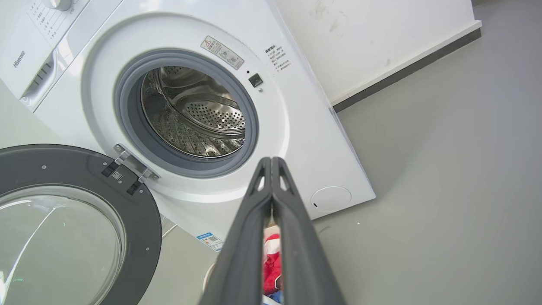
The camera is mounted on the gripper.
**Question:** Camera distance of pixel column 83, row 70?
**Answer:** 43.0 cm

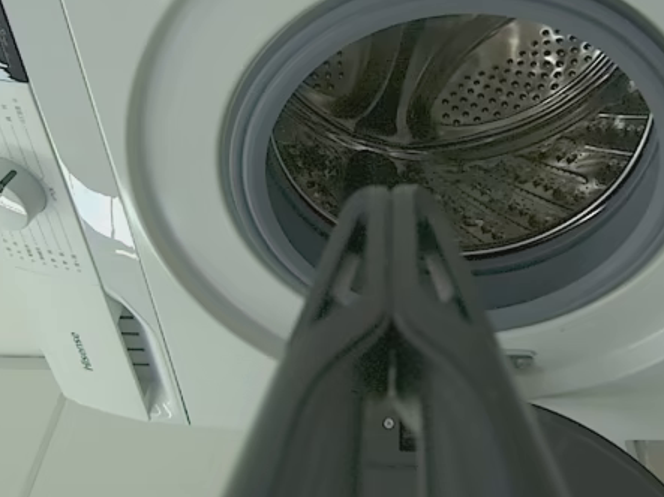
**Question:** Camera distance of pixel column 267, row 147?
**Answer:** 51.6 cm

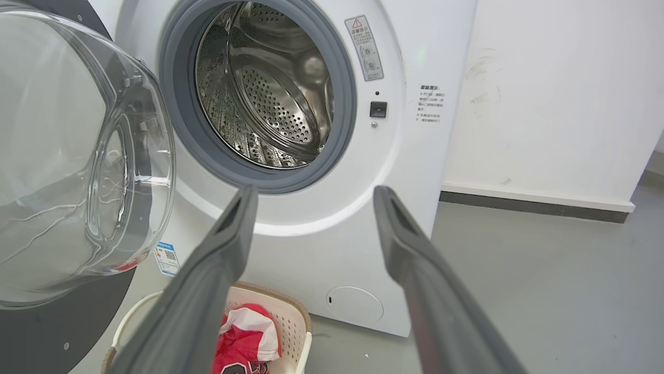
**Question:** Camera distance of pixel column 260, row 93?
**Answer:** 82.7 cm

